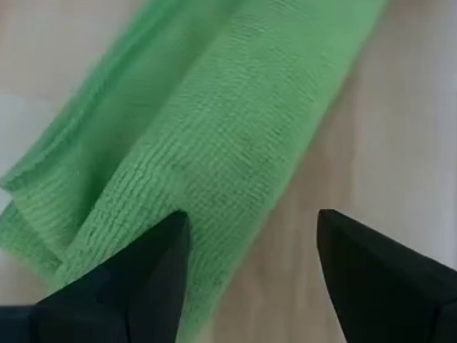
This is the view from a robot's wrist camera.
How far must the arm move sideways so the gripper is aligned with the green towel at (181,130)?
2.0cm left
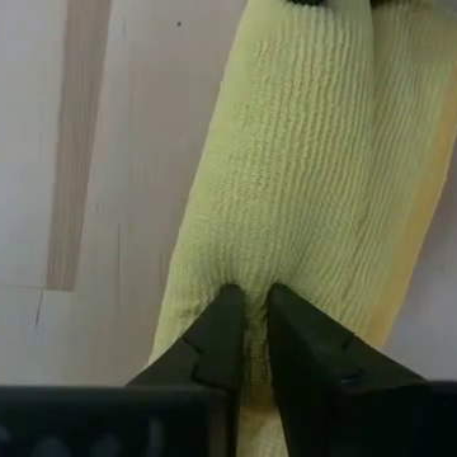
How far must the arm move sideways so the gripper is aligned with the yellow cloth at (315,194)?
1.8cm right
